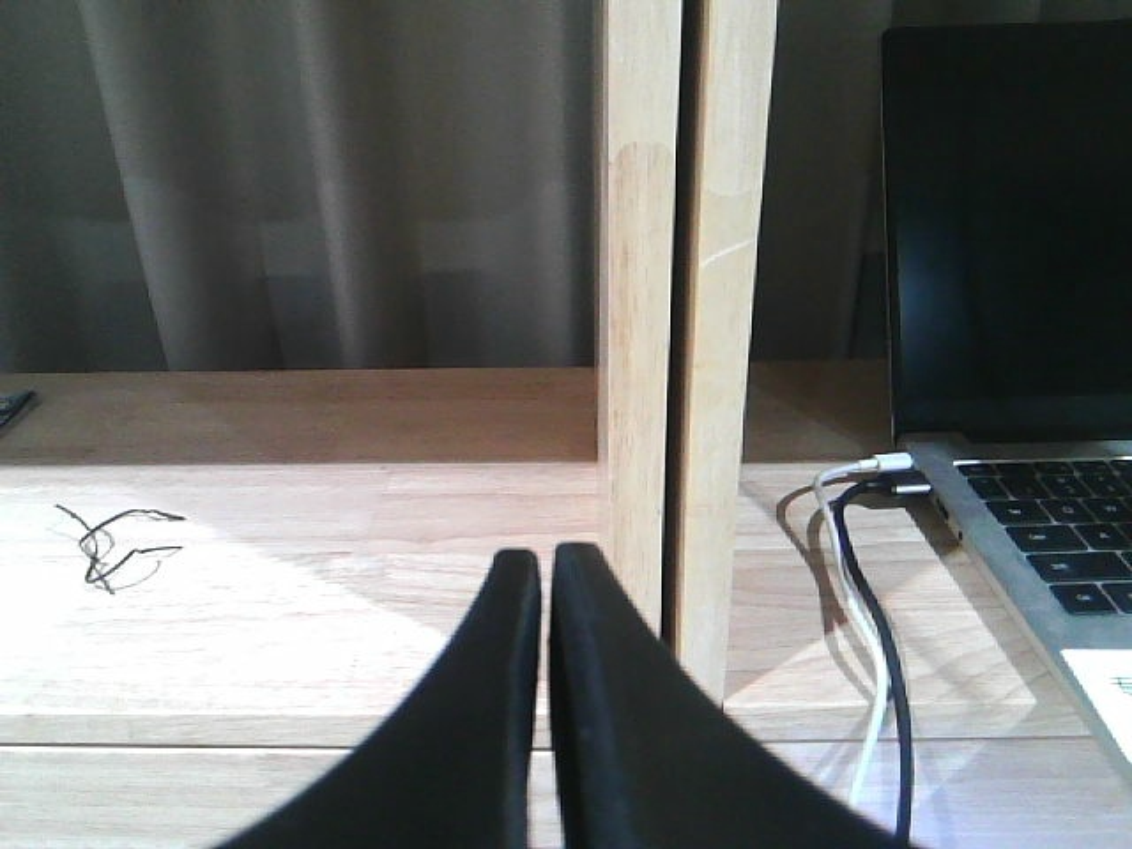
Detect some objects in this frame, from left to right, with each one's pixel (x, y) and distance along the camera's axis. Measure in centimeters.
- black cable: [99, 570], 39.6 cm
- gray curtain: [200, 184], 61.5 cm
- wooden post: [639, 41], 21.9 cm
- wooden post: [731, 99], 22.8 cm
- gray curtain: [818, 289], 62.0 cm
- white cable: [892, 462], 43.6 cm
- silver laptop: [1009, 147], 46.0 cm

